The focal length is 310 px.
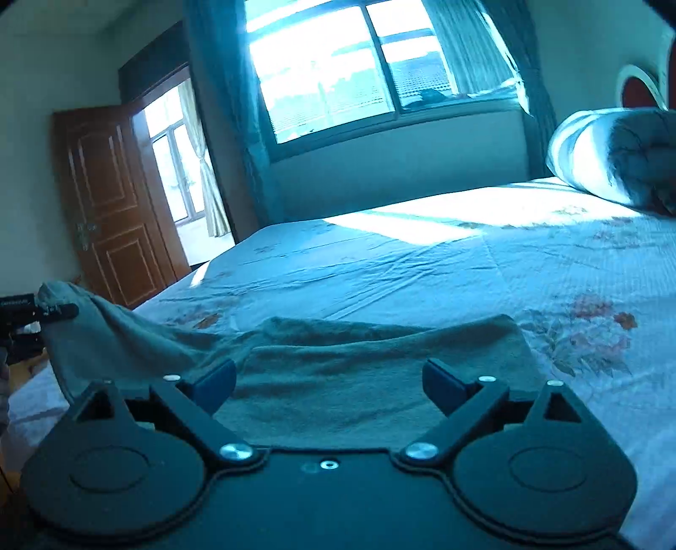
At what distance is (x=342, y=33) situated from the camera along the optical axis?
1.587 m

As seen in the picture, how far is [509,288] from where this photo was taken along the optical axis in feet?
1.257

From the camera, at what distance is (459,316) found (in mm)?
356

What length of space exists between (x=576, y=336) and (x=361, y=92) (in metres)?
2.018

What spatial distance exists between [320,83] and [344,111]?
0.891 feet

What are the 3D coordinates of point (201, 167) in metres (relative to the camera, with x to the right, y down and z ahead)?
(-1.742, -1.608, 3.682)

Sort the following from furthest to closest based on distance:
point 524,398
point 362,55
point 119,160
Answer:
point 119,160
point 362,55
point 524,398

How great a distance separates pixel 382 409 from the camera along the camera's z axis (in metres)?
0.251

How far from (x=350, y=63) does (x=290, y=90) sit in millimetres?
462

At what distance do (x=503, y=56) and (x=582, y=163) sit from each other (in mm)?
1227

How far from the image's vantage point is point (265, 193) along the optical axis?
6.087 feet

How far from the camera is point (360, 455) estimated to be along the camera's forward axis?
2.30 inches

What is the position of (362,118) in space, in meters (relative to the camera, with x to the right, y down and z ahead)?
(0.178, -1.048, 1.728)

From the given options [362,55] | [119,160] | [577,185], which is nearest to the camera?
[577,185]

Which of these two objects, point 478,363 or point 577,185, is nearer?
point 478,363

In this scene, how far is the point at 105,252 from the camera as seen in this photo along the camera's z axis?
74.97 inches

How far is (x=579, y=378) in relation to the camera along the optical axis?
20.5cm

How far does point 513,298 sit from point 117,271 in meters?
2.498

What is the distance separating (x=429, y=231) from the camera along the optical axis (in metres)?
0.753

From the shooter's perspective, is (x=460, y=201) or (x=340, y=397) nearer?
(x=340, y=397)

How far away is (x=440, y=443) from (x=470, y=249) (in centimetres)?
56.7

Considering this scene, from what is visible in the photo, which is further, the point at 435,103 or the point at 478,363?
the point at 435,103

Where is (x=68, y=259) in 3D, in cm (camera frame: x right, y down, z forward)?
(-187.1, -21.2, 163.7)
